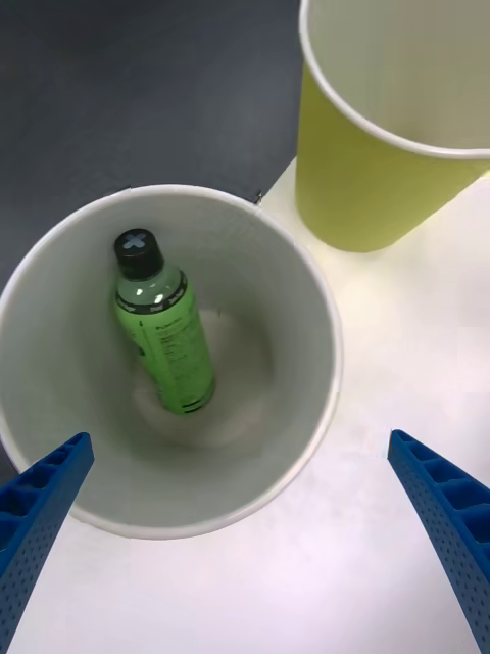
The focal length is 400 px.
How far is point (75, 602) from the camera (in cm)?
41.0
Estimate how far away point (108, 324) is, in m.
0.352
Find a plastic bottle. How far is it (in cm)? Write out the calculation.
Location: (152, 300)
Opposite edges: (130, 337), (195, 303)
Span in the image = sqrt((195 - 130)^2 + (337 - 303)^2) = 73 px
Real span: about 5.8 cm
Depth = focal length * real span / span in the image = 400 * 5.8 / 73 = 31.8 cm
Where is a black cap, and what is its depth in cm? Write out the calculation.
Location: (137, 255)
Opposite edges: (128, 231), (147, 278)
Span in the image = sqrt((147 - 128)^2 + (278 - 231)^2) = 51 px
Real span: about 3.4 cm
Depth = focal length * real span / span in the image = 400 * 3.4 / 51 = 26.7 cm
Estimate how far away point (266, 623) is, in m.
0.408
